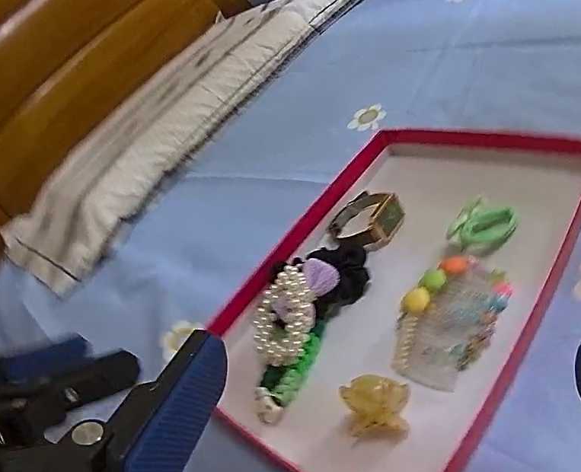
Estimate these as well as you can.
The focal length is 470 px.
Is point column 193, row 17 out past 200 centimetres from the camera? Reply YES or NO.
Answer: NO
